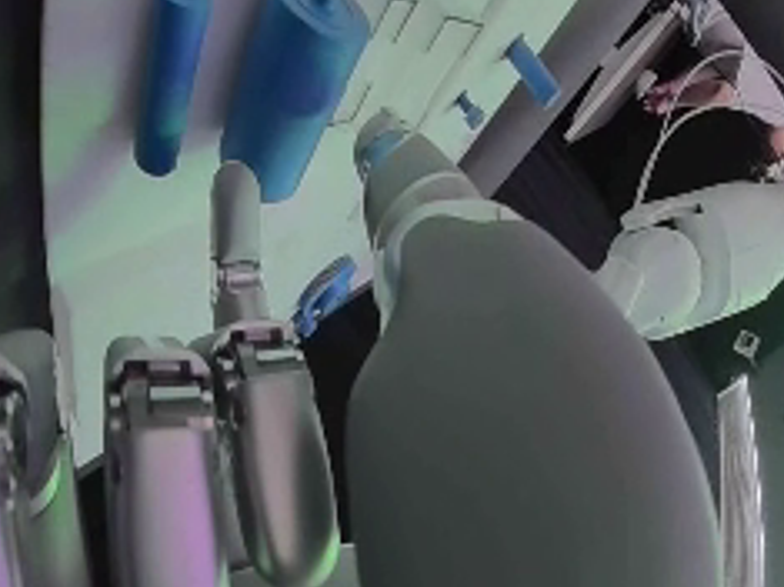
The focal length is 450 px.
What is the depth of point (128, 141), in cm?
13.0
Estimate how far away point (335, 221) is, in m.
0.315
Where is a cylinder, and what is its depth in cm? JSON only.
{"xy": [311, 35], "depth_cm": 11.1}
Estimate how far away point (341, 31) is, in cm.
11.5
